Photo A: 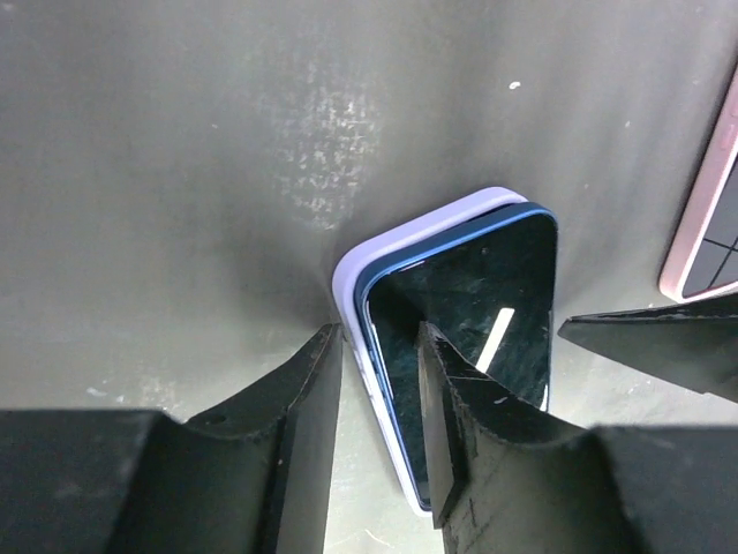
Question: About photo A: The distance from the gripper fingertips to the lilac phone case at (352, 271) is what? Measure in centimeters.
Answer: about 2.6 centimeters

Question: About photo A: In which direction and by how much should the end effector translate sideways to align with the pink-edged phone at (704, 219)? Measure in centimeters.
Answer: right by 15.5 centimeters

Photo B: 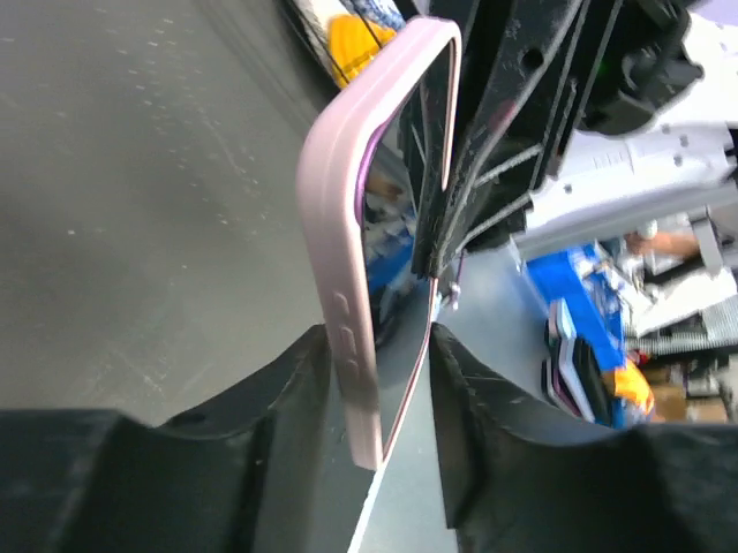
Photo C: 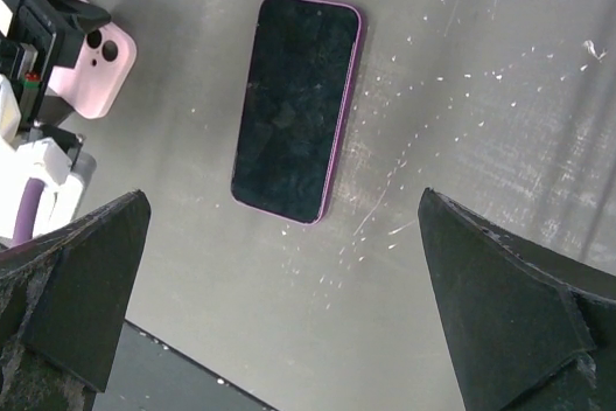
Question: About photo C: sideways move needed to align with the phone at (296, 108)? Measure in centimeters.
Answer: right by 0.5 centimeters

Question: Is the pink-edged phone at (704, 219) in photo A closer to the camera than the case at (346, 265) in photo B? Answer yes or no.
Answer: no

